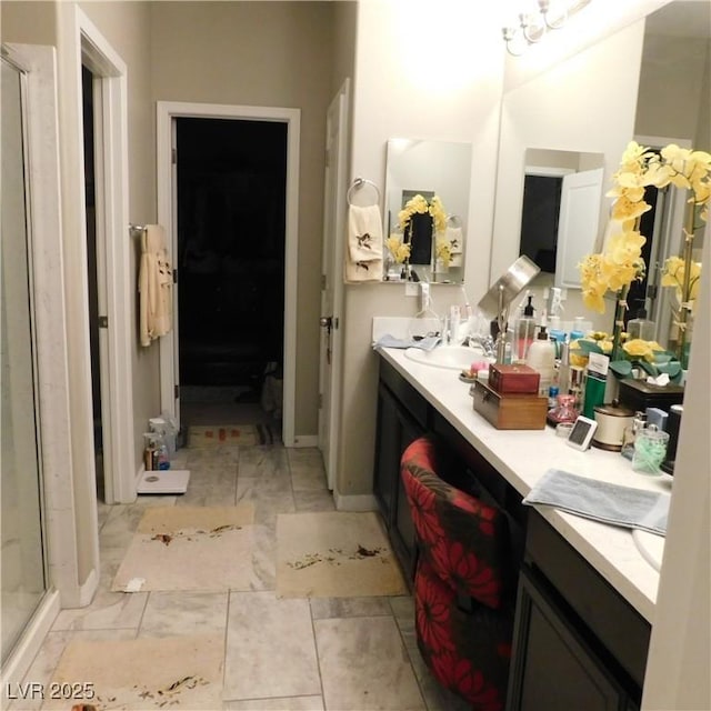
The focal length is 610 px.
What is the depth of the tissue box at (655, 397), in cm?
152.1
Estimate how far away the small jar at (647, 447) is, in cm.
139.4
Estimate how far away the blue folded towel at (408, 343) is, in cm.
286.1
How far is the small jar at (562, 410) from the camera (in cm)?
173.5
